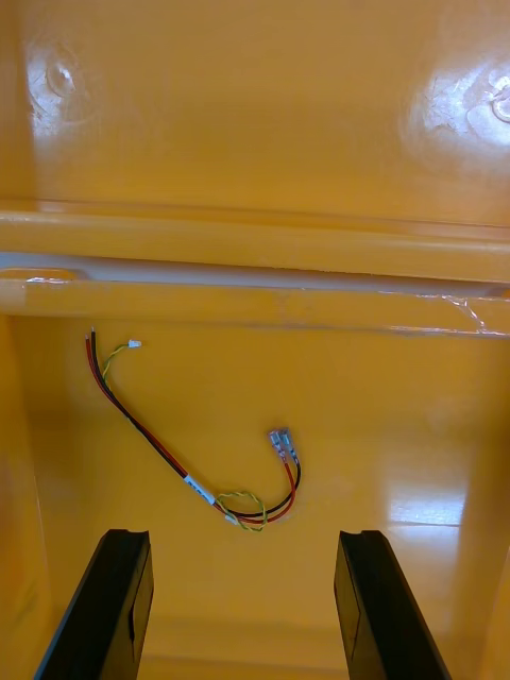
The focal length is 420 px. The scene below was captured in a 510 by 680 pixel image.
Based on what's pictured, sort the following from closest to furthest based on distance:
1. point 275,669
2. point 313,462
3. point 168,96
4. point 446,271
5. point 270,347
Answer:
point 446,271 → point 168,96 → point 270,347 → point 313,462 → point 275,669

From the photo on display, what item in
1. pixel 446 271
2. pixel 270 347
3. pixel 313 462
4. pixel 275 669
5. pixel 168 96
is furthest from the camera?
pixel 275 669

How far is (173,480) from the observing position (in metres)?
0.259

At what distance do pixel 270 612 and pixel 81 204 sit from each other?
0.286 meters

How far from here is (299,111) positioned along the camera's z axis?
195mm

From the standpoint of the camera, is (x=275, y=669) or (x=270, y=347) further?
(x=275, y=669)

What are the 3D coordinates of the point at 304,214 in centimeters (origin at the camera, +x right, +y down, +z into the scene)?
(2.9, -6.3, 20.9)

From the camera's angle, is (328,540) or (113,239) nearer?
(113,239)

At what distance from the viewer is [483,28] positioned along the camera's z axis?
18.2 centimetres

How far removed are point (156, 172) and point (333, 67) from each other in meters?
0.095

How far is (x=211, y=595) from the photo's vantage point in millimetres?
285

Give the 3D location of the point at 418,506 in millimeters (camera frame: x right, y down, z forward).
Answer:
(106, 103, 257)

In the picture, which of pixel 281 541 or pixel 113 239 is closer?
pixel 113 239

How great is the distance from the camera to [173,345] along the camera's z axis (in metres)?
0.233

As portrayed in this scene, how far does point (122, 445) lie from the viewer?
0.253 meters

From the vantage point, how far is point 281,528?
0.266 metres

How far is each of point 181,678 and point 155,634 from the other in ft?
0.110

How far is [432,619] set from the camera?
0.284m

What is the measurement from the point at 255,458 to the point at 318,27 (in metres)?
0.222

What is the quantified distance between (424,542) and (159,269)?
0.238m

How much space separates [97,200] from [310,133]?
11.0 centimetres

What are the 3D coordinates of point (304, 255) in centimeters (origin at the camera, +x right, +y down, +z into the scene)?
(2.1, -3.1, 15.2)

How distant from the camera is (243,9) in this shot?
18.4cm
